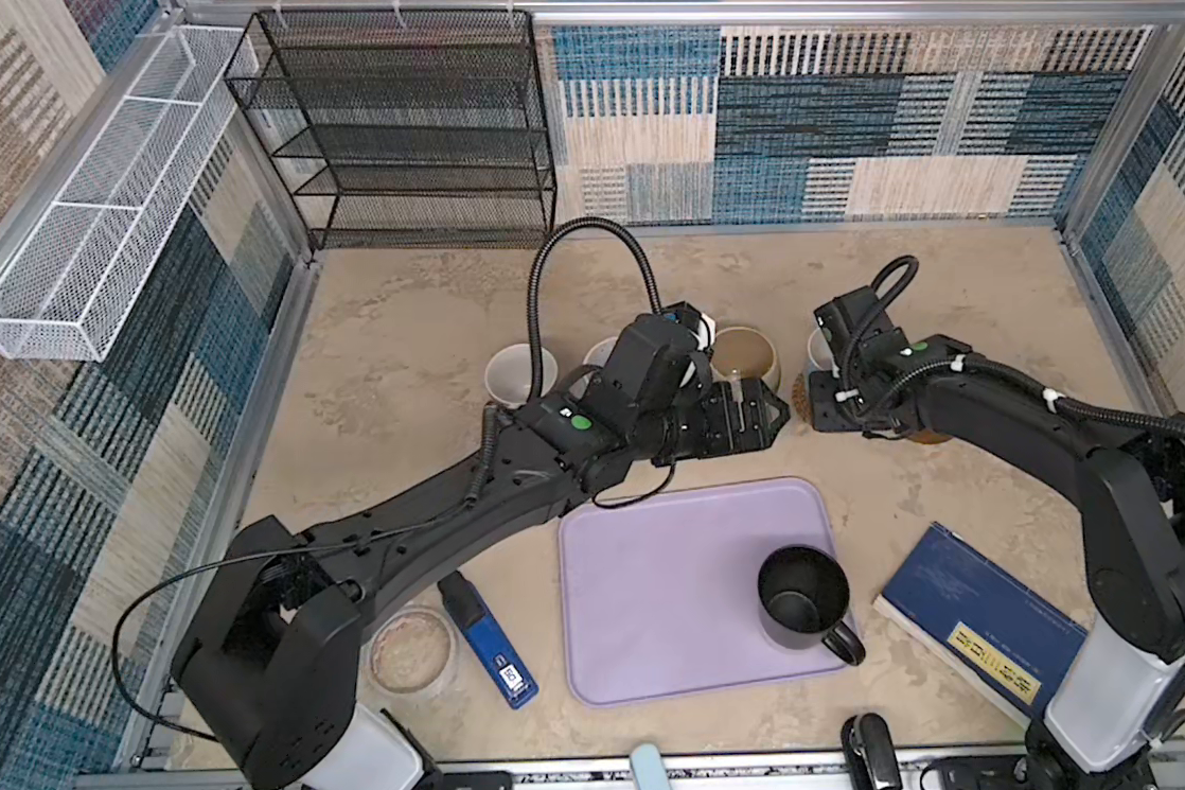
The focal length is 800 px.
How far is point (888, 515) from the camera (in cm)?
93.5
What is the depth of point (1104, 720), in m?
0.60
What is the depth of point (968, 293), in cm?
114.5
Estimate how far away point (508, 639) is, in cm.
85.1
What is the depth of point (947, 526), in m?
0.92
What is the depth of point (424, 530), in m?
0.49
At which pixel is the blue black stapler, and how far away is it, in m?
(510, 662), 0.799 m
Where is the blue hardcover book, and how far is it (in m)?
(958, 606), 0.859 m
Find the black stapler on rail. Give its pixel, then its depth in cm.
(865, 737), 74.3 cm
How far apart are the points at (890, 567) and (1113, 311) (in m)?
0.57
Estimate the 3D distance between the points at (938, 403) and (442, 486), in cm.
39.4
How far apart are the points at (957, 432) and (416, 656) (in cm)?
59.6
